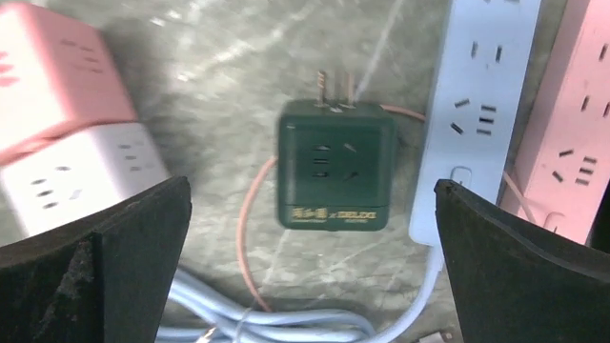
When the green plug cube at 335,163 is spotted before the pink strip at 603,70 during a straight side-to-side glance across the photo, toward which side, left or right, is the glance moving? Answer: right
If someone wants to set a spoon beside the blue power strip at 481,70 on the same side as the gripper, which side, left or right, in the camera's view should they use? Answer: left
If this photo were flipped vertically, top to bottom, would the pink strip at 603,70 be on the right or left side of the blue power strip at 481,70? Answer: right
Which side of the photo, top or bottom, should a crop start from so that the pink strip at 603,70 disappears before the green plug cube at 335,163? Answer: top
